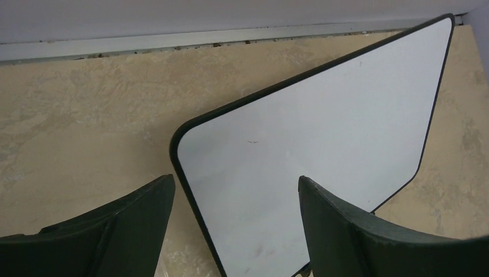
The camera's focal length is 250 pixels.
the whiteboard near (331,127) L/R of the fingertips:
right
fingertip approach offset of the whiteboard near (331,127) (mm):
117
